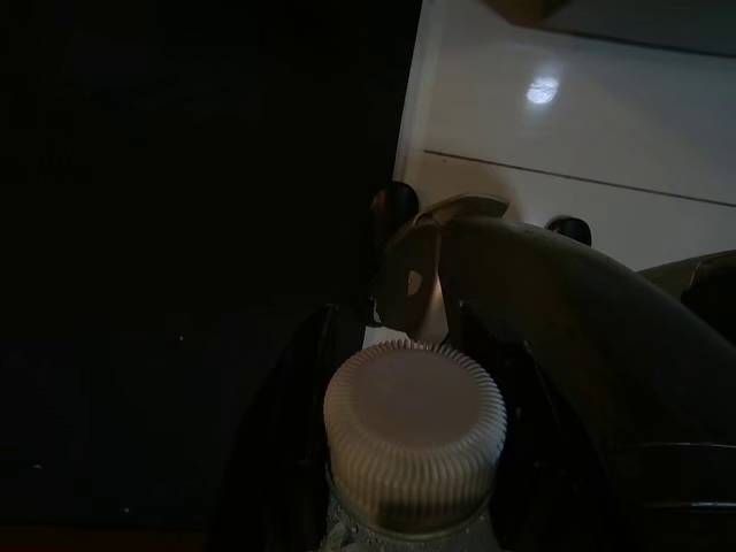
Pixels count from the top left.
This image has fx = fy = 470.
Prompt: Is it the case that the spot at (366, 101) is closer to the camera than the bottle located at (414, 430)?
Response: no

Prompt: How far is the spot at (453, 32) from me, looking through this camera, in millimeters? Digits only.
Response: 558

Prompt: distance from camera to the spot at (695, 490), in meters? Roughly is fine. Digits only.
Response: 0.08

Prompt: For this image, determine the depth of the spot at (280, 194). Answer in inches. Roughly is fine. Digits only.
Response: 24

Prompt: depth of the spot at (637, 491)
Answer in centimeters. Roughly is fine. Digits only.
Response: 8

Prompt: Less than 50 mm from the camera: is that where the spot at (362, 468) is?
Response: no

